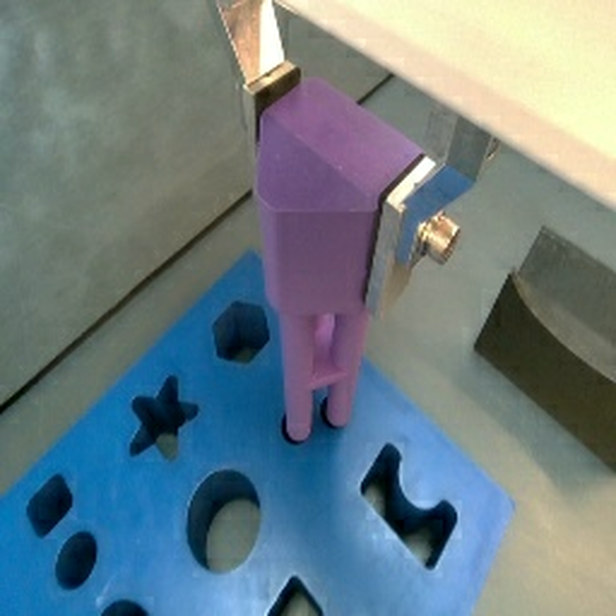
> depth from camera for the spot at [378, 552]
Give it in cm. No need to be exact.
21
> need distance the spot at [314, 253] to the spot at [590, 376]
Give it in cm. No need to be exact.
23
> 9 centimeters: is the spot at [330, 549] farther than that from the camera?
yep
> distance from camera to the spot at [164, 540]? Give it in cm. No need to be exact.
21
